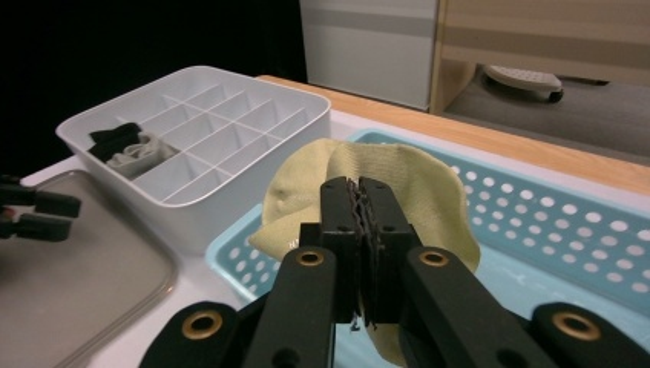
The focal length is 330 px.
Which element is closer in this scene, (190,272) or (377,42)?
(190,272)

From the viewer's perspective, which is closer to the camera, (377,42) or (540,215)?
(540,215)

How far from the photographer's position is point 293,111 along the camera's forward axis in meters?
0.470

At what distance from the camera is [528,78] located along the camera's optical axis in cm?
166.3

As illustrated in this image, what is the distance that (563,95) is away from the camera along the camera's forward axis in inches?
66.33

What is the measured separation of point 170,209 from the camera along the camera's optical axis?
0.949 feet

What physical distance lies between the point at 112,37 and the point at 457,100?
1.563 metres

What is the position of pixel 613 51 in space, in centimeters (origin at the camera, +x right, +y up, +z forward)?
(97.1, 44.4, 110.9)

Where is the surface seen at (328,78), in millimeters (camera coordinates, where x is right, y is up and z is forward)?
(26, 577, 1834)

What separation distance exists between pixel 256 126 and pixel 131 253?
22.8cm

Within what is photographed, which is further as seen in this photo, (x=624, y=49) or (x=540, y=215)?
(x=624, y=49)

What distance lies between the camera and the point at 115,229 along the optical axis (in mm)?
385

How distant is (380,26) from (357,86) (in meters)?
0.338

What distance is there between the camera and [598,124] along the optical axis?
1473mm

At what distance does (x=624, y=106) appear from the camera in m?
1.564

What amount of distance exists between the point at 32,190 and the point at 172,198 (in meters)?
0.148

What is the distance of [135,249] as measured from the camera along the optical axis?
357mm

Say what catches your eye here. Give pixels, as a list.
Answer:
- pale yellow cloth (399, 184)
